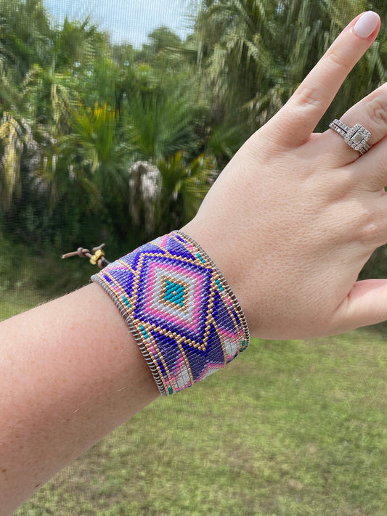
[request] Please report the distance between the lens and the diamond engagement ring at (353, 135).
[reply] 24 centimetres
